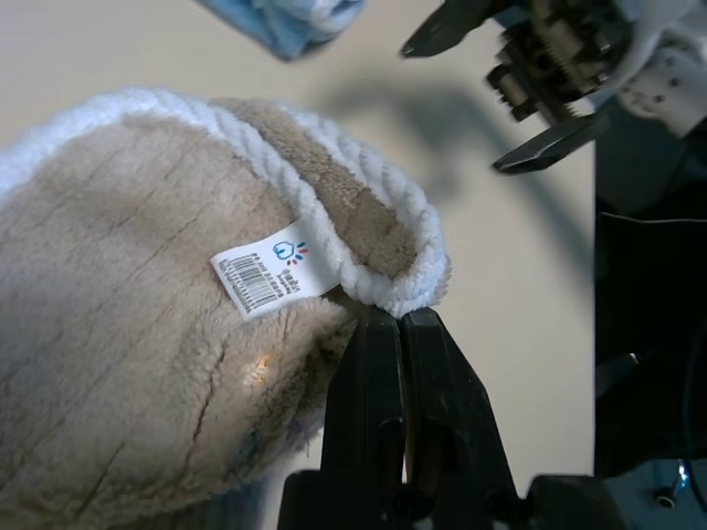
<question>Depth reading at the small white tag at [263, 271]?
A) 30 millimetres B) 133 millimetres C) 63 millimetres</question>
<answer>B)</answer>
<question>Depth reading at pixel [344, 51]?
A) 340 millimetres B) 710 millimetres</question>
<answer>A)</answer>
<question>Depth reading at pixel [212, 33]?
A) 518 millimetres B) 276 millimetres</question>
<answer>B)</answer>
<question>Depth reading at pixel [125, 234]?
A) 45 millimetres B) 225 millimetres C) 131 millimetres D) 77 millimetres</question>
<answer>C)</answer>
<question>Depth reading at pixel [496, 101]?
A) 435 millimetres B) 286 millimetres C) 187 millimetres D) 123 millimetres</question>
<answer>A)</answer>
<question>Depth reading at pixel [412, 424]?
A) 81 millimetres B) 123 millimetres</question>
<answer>A)</answer>
<question>Checking: how far is pixel [312, 223] from my camera right now?
A) 289 millimetres B) 198 millimetres C) 423 millimetres D) 135 millimetres</question>
<answer>D)</answer>
<question>Distance from camera to pixel [275, 209]: does it exceed 200 millimetres?
A) Yes B) No</question>
<answer>B)</answer>
